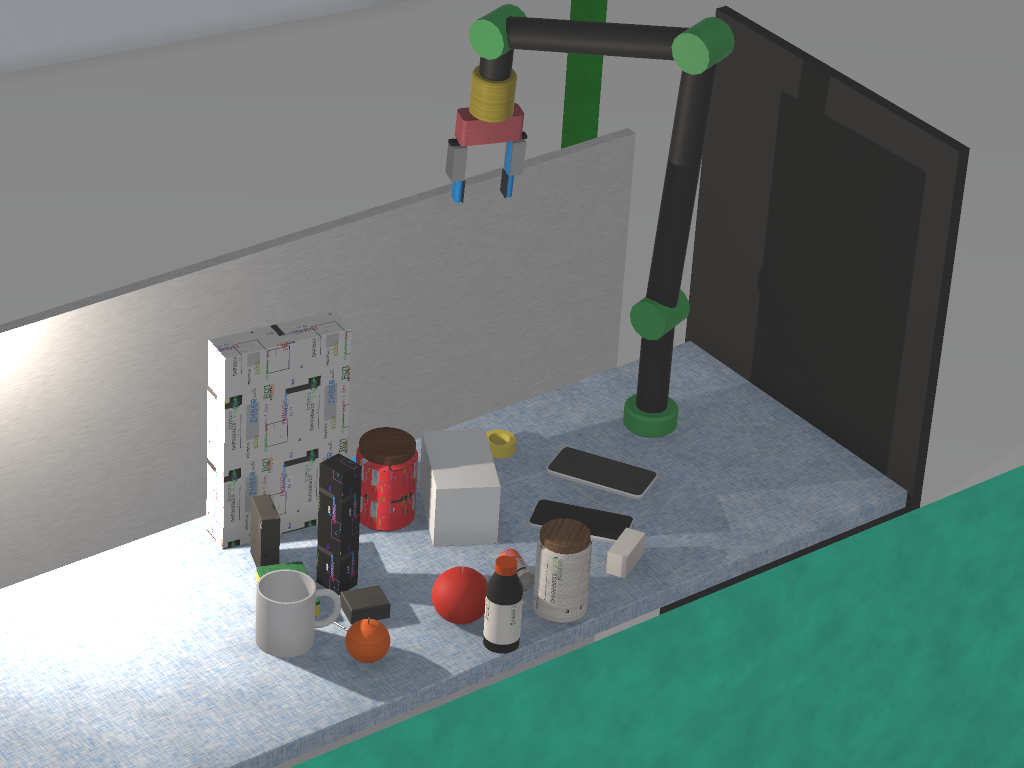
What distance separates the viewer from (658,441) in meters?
5.213

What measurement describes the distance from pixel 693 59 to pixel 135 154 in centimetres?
304.9

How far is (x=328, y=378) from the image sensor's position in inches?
191.00

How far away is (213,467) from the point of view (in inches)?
191.81

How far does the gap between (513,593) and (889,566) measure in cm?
50.8

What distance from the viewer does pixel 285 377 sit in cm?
481.2

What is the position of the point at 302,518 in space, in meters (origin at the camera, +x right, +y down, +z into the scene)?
(-0.299, 0.192, 4.955)

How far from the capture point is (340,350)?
4837 mm

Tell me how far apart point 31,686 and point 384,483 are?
0.607 metres

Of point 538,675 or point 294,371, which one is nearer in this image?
point 538,675

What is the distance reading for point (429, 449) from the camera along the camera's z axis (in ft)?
16.331

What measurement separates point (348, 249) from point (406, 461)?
16.59 inches

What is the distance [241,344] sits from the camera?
15.674 ft

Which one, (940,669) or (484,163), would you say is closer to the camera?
(940,669)

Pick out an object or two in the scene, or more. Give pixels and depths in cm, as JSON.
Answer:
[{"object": "block", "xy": [625, 553], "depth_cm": 489.3}]

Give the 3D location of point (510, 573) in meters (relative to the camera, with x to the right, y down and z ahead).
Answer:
(-0.002, 0.255, 4.681)

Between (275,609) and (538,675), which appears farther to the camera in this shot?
(275,609)

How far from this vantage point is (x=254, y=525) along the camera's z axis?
485.8 centimetres
